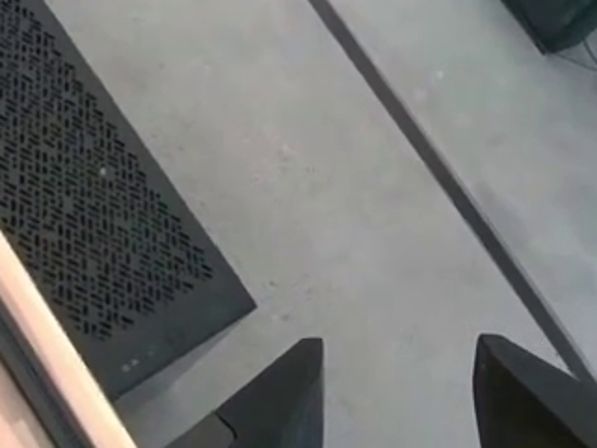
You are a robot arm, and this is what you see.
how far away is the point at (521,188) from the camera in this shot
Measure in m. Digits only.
2.04

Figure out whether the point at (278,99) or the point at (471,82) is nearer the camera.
point at (278,99)

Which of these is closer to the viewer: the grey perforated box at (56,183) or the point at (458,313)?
grey perforated box at (56,183)

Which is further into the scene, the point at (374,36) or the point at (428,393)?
point at (374,36)

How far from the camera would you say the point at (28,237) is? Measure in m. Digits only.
0.75

